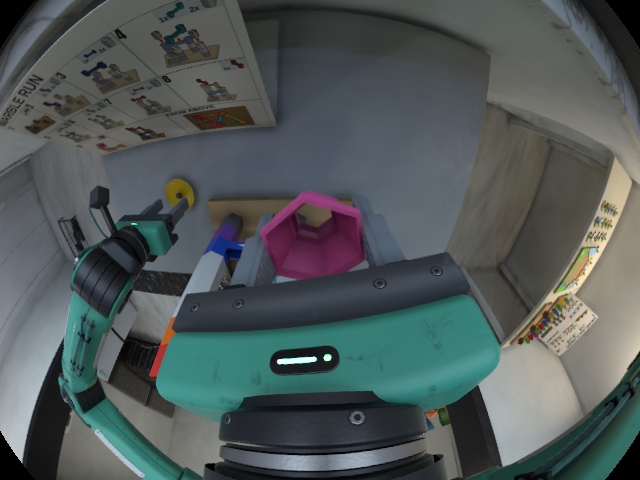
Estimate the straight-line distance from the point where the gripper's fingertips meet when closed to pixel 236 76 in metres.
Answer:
0.180

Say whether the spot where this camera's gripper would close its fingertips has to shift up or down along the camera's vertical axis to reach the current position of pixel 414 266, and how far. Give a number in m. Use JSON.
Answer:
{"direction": "down", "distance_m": 0.027}

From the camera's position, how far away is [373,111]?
1.080ft

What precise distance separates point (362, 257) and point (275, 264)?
0.054 m

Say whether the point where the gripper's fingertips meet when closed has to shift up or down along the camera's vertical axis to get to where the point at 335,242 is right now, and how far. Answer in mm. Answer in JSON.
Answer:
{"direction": "down", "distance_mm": 19}

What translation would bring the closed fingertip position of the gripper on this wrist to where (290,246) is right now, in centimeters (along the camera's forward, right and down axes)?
(-1.1, -1.6, 2.2)

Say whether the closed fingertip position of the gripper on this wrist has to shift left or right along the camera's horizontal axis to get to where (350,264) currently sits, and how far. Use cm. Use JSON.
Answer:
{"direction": "right", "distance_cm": 2.3}

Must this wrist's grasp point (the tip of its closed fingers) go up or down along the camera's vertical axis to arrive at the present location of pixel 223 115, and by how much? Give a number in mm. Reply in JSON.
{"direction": "up", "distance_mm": 166}

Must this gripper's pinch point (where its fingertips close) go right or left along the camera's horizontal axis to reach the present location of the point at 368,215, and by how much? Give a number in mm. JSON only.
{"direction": "right", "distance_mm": 32}

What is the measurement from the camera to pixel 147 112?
214mm

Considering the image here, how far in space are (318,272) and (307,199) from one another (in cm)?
5.9

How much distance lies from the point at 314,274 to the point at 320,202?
0.056 m

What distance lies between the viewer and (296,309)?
70mm

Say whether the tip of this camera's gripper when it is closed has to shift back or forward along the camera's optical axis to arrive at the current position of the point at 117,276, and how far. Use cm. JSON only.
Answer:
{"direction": "forward", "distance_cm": 2.3}

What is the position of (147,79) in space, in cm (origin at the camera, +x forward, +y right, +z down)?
(14.6, -18.5, -17.2)

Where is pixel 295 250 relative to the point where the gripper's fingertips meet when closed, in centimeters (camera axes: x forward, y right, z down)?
(-1.0, -1.3, 2.5)

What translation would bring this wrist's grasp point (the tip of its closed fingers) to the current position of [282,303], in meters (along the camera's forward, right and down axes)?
(-0.091, -0.009, 0.039)

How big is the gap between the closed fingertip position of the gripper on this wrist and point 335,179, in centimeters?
25.7

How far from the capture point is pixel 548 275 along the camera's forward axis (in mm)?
1049

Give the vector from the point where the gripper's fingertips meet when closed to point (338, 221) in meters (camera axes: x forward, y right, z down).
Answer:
(-0.015, 0.016, 0.005)
